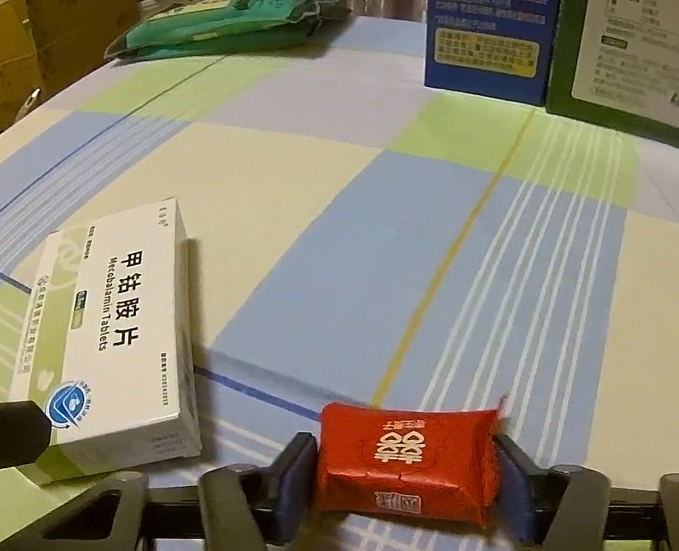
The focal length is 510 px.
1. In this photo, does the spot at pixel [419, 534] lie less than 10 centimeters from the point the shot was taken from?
No
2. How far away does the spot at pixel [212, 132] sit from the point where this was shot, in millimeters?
The spot at pixel [212, 132] sits about 337 millimeters away.
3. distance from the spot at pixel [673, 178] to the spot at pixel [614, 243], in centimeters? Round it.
Around 10 centimeters, point to point.
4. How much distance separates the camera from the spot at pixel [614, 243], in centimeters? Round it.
Maybe 23 centimeters.
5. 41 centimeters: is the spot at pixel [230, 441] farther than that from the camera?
No
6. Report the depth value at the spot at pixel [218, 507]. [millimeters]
Its depth is about 81 millimeters.
